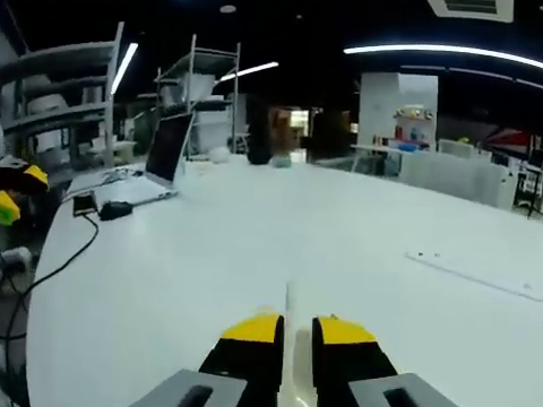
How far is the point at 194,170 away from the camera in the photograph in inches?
43.28

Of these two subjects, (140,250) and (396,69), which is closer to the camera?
(140,250)

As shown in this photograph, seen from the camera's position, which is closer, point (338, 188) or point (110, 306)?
point (110, 306)

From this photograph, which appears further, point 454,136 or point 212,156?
point 454,136

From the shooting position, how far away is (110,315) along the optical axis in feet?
0.728

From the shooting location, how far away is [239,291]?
0.293 meters

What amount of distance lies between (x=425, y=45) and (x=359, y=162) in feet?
7.383

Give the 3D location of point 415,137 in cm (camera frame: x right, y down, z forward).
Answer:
(225.3, -106.4, 318.1)

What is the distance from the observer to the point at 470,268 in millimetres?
295

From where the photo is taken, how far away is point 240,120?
520.0 centimetres

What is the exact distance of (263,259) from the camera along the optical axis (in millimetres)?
369

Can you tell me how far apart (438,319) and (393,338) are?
0.237 feet

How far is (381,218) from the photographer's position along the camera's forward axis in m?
0.526

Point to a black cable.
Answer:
(66, 260)

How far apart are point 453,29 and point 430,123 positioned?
1.594 m

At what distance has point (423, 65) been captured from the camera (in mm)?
3482

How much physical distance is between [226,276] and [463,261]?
1.324 feet

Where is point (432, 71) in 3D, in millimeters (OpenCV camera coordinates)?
(3189, -2731, 3493)
